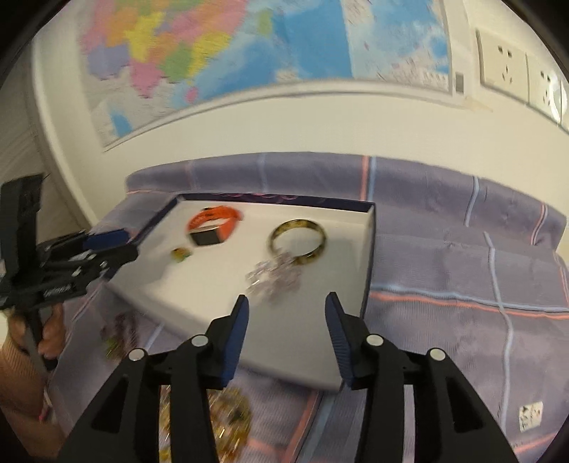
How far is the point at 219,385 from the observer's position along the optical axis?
65 mm

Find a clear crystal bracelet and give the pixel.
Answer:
[276, 278]

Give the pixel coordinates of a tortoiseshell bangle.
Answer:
[297,237]

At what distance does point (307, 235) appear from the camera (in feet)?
0.788

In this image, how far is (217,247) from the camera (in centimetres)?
25.2

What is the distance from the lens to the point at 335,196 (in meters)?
0.318

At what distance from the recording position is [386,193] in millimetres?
280

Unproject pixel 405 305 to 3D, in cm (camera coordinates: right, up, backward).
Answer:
(10.3, -5.0, -16.3)

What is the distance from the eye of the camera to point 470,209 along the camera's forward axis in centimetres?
23.0

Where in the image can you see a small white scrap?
[532, 415]

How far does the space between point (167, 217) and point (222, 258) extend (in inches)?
5.85

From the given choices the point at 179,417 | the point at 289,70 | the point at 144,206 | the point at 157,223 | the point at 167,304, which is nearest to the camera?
the point at 179,417

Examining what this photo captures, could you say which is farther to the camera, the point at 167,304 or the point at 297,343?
the point at 167,304

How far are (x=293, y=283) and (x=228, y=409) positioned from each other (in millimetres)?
125

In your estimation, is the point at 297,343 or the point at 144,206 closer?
the point at 297,343

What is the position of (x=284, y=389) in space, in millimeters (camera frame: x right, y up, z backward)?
(-1, -104, -134)

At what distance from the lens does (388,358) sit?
0.065 m

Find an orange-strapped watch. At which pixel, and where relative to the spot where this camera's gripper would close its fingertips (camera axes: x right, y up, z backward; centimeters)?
(213,226), offset (-8.5, 6.0, -11.5)

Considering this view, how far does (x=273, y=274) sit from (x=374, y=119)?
23.8 cm

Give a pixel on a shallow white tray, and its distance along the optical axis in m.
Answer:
(313, 342), 0.157 m

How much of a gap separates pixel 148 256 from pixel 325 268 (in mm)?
241

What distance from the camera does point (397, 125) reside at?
0.759 ft
